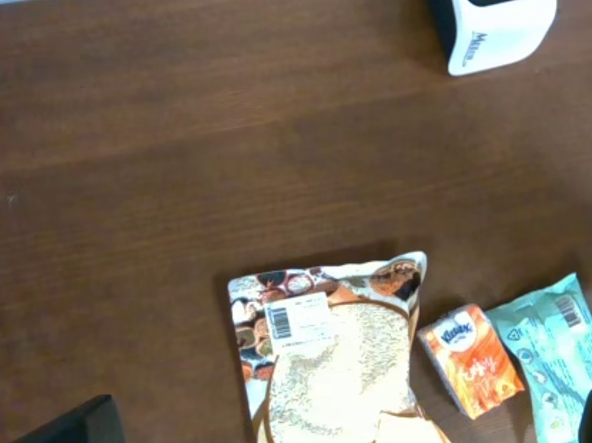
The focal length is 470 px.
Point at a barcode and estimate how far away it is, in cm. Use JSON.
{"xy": [568, 308], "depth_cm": 35.9}
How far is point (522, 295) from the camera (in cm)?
39.1
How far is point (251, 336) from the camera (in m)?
0.353
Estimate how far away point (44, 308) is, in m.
0.352
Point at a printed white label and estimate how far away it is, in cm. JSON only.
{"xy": [298, 316], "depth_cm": 35.7}
